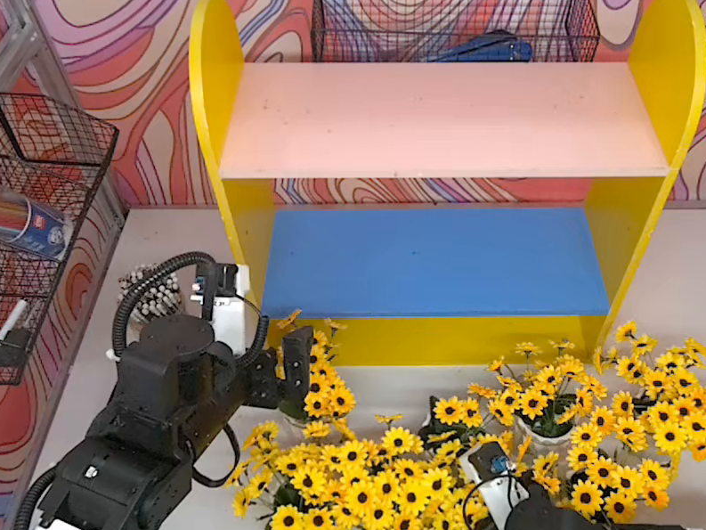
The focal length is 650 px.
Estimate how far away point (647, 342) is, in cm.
86.2
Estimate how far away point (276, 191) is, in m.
1.240
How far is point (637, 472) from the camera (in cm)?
73.7
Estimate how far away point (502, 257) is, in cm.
95.7
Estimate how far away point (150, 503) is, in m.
0.471
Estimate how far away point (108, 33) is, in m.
0.988
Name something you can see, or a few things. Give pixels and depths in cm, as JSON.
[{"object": "blue item in rear basket", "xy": [504, 45], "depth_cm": 87.8}]
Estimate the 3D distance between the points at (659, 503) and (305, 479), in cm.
40.6
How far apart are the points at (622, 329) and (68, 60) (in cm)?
92.6
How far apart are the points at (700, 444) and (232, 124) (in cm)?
67.3
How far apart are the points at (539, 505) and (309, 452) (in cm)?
30.3
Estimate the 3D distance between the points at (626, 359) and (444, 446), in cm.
26.8
